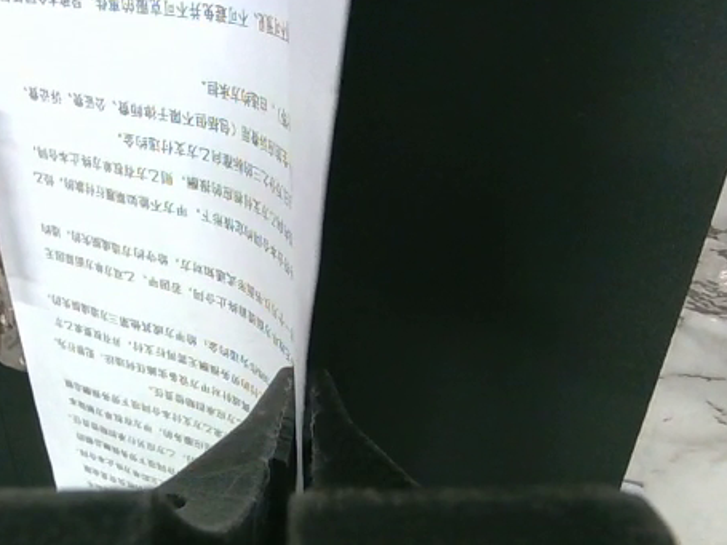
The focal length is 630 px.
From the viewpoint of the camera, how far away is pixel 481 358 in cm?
16.6

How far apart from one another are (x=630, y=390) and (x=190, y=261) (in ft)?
0.413

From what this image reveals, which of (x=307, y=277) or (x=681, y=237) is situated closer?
(x=681, y=237)

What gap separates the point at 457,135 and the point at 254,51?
0.053m

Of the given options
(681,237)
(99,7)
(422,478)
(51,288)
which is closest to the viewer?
(681,237)

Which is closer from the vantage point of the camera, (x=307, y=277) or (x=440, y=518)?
(x=440, y=518)

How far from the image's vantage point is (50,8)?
0.168 meters

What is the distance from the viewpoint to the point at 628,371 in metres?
0.155

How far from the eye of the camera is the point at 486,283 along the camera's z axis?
15.7cm

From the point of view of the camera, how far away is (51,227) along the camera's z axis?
201 mm

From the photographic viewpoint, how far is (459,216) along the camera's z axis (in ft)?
0.502

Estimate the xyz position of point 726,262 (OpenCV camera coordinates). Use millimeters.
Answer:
(78, -2, 138)

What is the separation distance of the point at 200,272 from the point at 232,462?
0.109 metres

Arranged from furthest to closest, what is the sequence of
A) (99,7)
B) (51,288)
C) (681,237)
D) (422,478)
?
1. (51,288)
2. (422,478)
3. (99,7)
4. (681,237)

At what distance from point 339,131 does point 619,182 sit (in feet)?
0.212

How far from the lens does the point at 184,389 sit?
0.689 ft

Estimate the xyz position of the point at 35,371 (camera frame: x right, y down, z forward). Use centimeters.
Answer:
(-12.8, 3.9, 23.5)

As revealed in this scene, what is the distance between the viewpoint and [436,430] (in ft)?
0.593

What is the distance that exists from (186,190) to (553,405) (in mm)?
116

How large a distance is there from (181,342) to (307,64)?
0.100m

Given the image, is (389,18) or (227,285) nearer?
(389,18)

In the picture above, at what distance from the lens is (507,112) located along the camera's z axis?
0.459 ft

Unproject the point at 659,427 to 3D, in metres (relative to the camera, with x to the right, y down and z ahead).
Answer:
(0.074, 0.039, 0.158)
